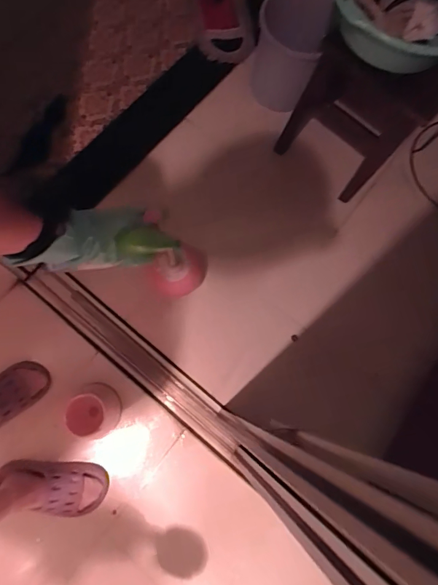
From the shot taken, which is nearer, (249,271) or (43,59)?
(249,271)

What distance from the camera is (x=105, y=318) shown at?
112.4cm

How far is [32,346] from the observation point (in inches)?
44.59

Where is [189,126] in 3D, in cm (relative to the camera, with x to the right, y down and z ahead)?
(-9.8, -54.4, 131.3)

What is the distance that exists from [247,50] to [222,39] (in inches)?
3.80

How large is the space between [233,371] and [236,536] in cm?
39.5

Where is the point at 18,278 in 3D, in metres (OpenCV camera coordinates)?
(-0.552, -0.040, 1.110)

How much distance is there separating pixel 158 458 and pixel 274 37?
1.217 meters

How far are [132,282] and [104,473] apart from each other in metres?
0.489

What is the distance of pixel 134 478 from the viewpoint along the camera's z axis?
42.72 inches

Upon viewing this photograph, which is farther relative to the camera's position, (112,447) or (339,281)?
(339,281)

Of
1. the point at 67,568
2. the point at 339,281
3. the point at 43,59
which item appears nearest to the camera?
the point at 67,568

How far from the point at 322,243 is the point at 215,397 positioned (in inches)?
20.93

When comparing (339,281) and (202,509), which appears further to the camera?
(339,281)

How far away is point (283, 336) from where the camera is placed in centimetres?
121.2

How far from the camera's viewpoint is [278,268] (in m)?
1.208

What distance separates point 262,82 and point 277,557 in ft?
5.534

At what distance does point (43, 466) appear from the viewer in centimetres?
103.3

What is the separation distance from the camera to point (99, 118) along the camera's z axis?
1258 mm

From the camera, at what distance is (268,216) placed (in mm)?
1170

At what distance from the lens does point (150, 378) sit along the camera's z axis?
43.30 inches

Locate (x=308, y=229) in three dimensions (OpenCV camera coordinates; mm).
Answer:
(256, -185, 1194)

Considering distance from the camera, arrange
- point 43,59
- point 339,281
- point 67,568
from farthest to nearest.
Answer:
point 43,59
point 339,281
point 67,568
